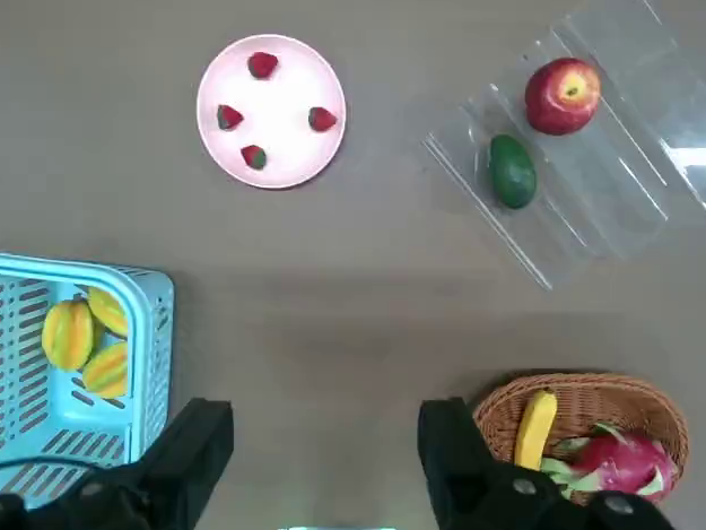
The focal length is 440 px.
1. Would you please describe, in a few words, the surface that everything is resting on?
A plain grey surface
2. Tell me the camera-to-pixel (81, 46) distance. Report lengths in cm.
about 59.0 cm
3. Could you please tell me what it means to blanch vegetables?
Boil briefly, then cool in ice water
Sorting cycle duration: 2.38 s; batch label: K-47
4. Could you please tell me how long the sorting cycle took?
The sorting cycle took 2.38 s.
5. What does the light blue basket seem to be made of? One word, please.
Plastic
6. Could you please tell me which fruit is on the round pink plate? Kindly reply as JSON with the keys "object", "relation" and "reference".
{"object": "strawberries", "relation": "on", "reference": "pink plate"}
